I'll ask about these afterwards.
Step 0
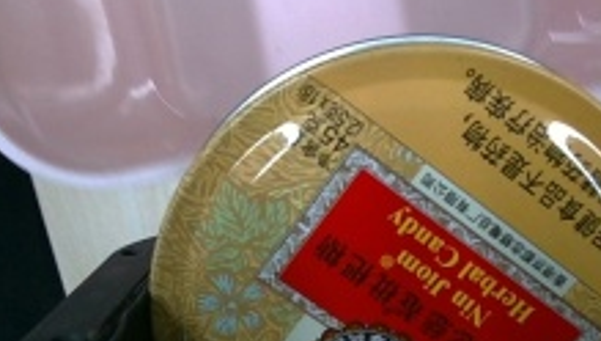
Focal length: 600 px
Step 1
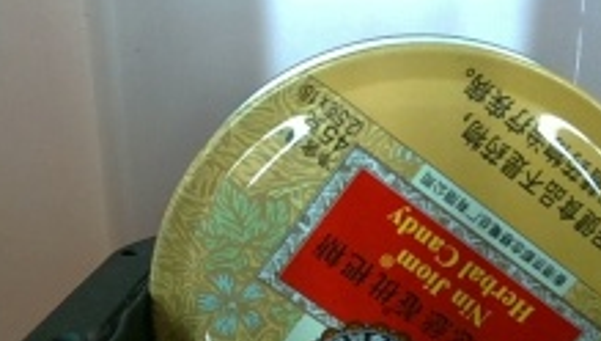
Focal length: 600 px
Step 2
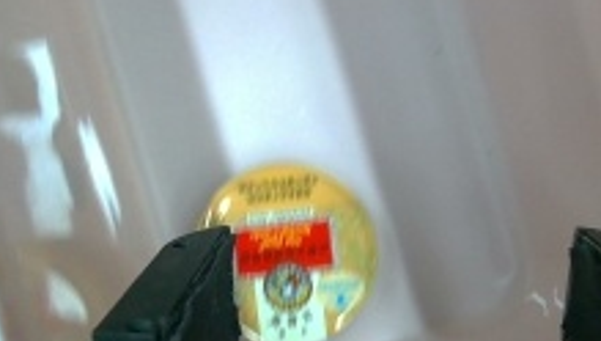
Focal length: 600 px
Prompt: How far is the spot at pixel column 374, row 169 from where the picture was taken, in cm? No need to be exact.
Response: 25

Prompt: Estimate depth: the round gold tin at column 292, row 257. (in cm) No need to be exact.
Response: 22

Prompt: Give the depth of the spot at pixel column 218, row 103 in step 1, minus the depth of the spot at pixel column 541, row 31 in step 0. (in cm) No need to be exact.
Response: -10

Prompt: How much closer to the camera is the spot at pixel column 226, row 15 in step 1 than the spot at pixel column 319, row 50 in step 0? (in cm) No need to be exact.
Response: 11

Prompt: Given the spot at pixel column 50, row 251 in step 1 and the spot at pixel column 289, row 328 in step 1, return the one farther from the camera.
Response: spot at pixel column 50, row 251 in step 1

